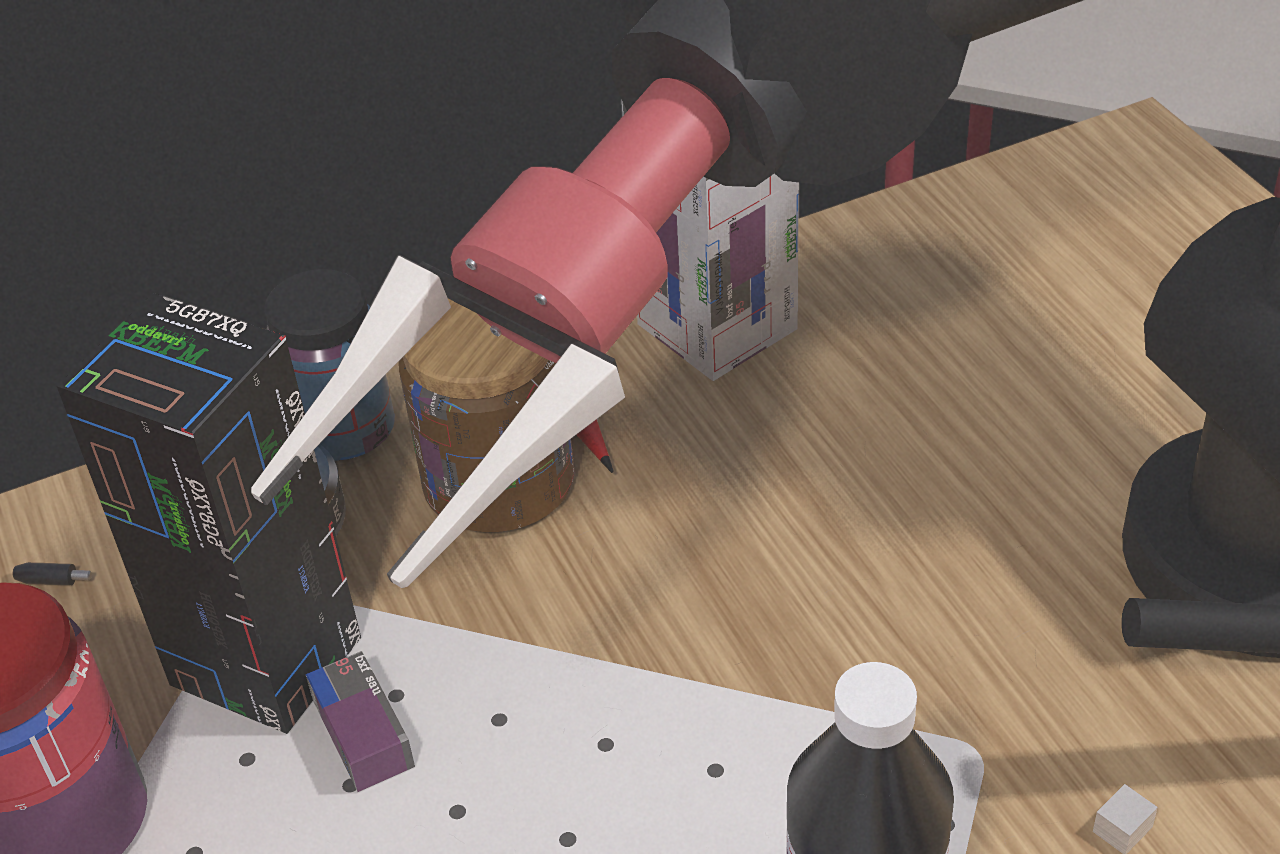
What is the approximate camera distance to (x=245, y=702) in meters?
0.937

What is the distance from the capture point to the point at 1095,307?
3.743 feet

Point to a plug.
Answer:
[49,573]

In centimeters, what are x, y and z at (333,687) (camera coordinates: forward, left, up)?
(92.9, 15.5, -13.2)

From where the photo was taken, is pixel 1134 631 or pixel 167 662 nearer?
pixel 1134 631

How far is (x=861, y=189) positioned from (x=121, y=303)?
0.962 metres

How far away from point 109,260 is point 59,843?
164.4cm

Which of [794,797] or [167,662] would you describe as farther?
[167,662]

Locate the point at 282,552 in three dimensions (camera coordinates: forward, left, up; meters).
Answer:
(0.884, 0.172, -0.060)

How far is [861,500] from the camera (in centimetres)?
103.5

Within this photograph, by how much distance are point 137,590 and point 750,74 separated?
1.353ft

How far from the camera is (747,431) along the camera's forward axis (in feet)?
3.542

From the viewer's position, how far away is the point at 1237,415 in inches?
34.11

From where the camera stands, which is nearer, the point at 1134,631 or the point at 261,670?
the point at 1134,631

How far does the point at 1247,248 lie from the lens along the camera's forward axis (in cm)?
87.2

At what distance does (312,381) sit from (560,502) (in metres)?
0.154

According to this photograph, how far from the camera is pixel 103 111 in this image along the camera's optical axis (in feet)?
8.649

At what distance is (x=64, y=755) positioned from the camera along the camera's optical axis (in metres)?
0.824

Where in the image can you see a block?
(1124,819)
